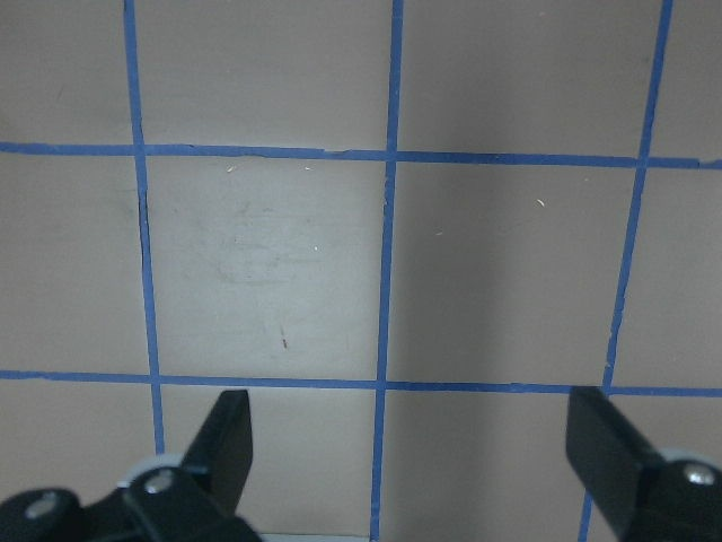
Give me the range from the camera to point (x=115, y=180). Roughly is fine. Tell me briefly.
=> It's about 51 centimetres away.
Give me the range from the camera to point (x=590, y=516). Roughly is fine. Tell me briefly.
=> It's about 60 centimetres away.
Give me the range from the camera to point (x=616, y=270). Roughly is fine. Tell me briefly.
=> It's about 53 centimetres away.
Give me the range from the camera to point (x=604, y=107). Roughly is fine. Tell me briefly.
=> It's about 49 centimetres away.
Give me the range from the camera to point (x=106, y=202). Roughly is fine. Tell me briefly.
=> It's about 52 centimetres away.
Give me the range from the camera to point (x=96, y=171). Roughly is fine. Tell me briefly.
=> It's about 51 centimetres away.
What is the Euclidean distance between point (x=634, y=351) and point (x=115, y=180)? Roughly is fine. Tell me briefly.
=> Roughly 55 centimetres in a straight line.
